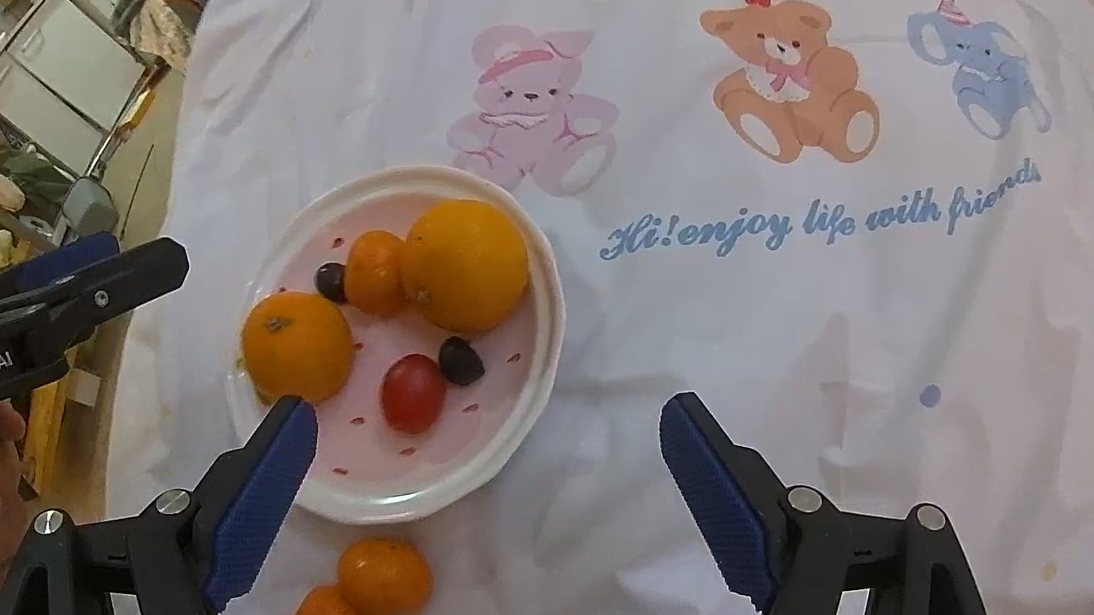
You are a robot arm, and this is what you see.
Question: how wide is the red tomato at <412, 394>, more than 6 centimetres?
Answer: no

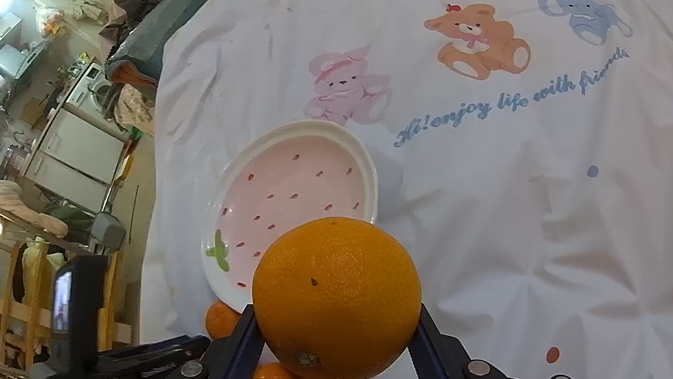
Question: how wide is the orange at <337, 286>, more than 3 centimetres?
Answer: yes

